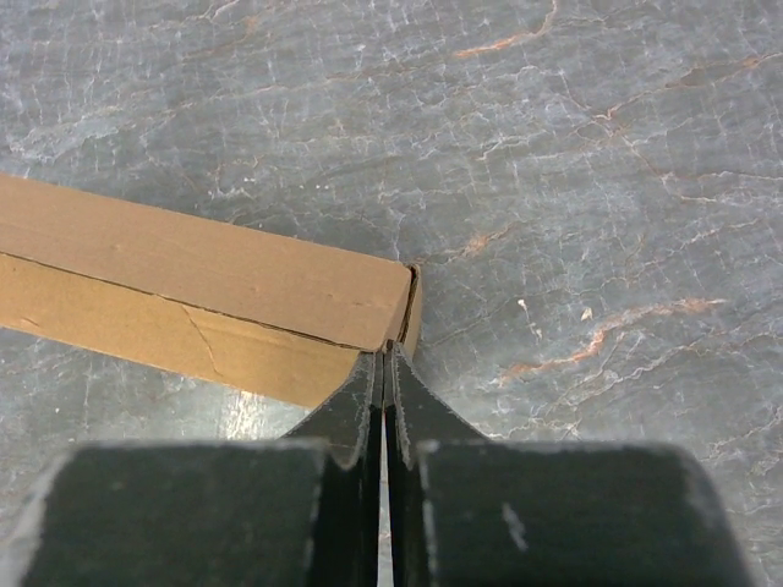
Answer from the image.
How far forward, along the gripper's axis, is the box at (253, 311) from the tips of the jaws, in m? Number only. 0.021
Estimate how far the box sits to the left or right of the gripper tips. Give it in m. Number only. Use signs: + is right. -0.045
